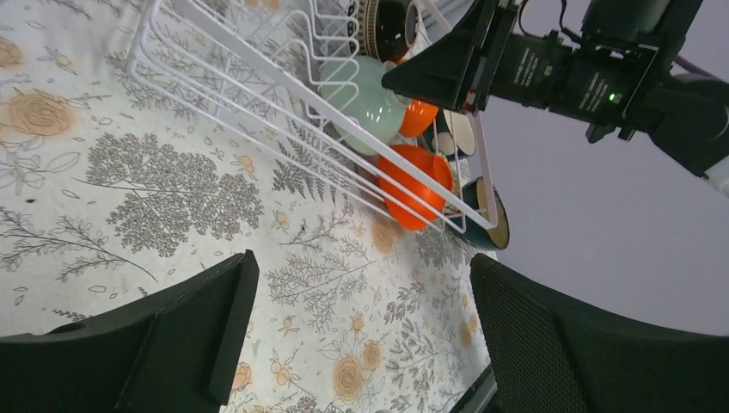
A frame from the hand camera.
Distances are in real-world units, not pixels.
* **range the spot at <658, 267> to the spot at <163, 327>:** 0.80 metres.
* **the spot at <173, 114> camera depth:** 0.29 metres.
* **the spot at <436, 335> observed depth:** 0.49 metres.
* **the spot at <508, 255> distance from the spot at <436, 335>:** 0.37 metres.
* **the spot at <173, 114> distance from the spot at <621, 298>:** 0.77 metres.
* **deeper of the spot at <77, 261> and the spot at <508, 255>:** The spot at <508, 255>.
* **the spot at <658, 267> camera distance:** 0.64 metres.
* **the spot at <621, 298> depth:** 0.68 metres.
